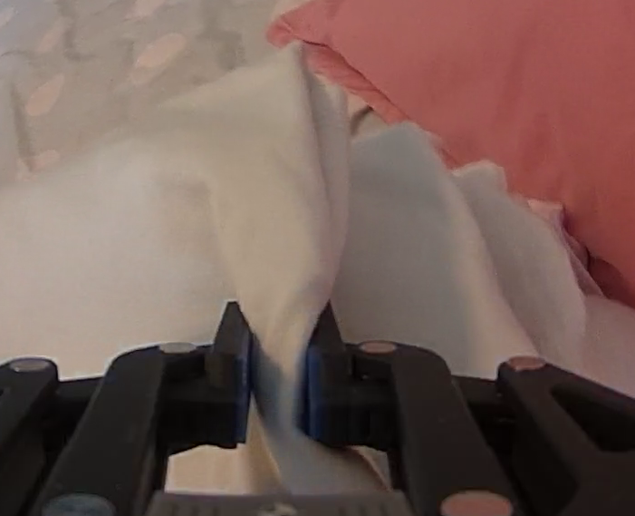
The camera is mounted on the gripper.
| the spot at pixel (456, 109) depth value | 373 mm |
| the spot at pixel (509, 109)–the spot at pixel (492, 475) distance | 297 mm |
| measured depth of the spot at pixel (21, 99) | 801 mm |
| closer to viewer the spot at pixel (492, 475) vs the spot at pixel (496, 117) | the spot at pixel (492, 475) |
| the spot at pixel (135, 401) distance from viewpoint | 80 mm |
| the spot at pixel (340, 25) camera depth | 504 mm |
